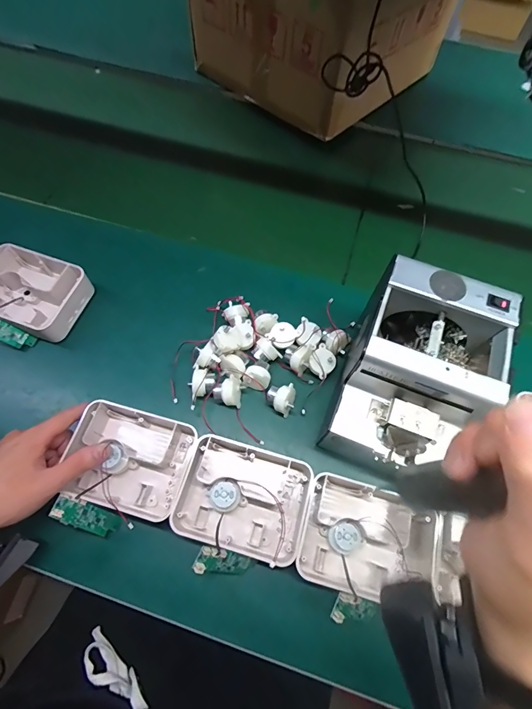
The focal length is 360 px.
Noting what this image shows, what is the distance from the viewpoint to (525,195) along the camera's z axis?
2.242 ft

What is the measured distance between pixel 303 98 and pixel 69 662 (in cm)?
86.1

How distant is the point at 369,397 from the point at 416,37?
707 mm

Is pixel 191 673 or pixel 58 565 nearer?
pixel 58 565

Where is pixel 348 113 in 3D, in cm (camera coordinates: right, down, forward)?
(14.8, -42.9, 63.3)

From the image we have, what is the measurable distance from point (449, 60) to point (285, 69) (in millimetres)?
390

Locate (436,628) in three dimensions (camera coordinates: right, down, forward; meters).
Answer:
(0.088, 0.142, 0.184)

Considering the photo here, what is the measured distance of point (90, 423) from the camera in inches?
15.05

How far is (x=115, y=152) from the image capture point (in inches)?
36.69

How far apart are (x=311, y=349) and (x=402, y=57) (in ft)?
2.042

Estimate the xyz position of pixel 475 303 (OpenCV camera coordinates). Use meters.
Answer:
(0.195, -0.048, 0.331)

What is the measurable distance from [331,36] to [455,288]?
45.1 centimetres

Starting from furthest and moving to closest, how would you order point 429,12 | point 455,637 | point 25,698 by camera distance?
point 429,12 > point 25,698 > point 455,637

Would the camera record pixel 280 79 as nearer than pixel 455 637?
No

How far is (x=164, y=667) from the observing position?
40.0 cm

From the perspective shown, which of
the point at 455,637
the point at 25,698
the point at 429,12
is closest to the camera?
the point at 455,637

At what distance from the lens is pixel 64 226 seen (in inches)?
22.50

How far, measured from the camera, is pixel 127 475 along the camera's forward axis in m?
0.396

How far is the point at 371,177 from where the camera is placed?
0.640 metres

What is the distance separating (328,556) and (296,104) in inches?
28.37

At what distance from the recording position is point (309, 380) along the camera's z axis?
44.8 centimetres

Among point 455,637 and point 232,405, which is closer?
point 455,637

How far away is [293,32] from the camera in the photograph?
1.816 feet
